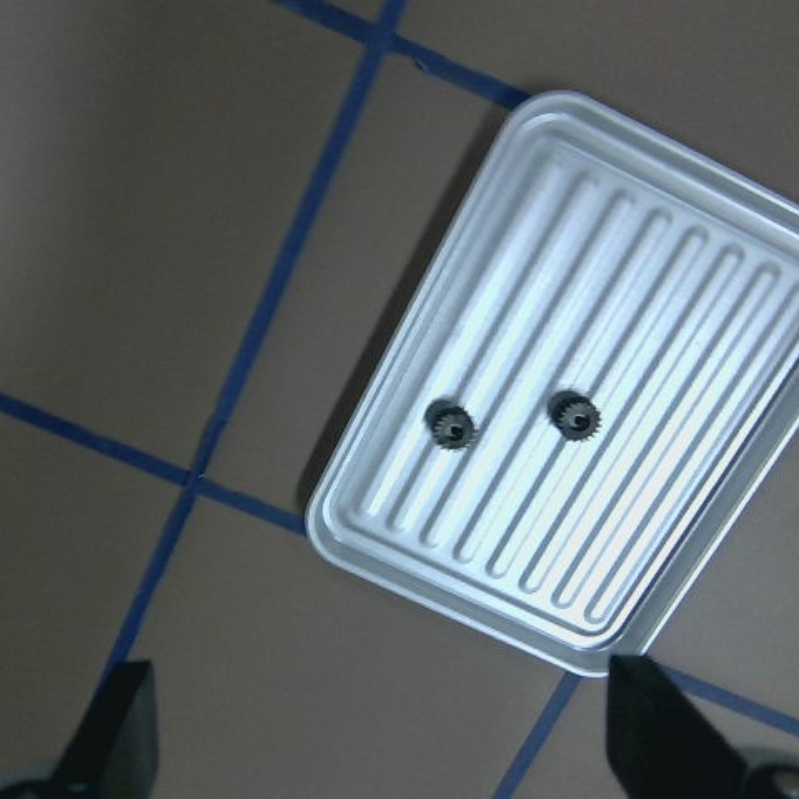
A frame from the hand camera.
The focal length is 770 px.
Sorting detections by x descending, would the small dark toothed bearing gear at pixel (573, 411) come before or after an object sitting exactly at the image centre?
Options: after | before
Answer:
before
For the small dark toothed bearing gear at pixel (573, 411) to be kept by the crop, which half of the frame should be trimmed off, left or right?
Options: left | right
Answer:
left
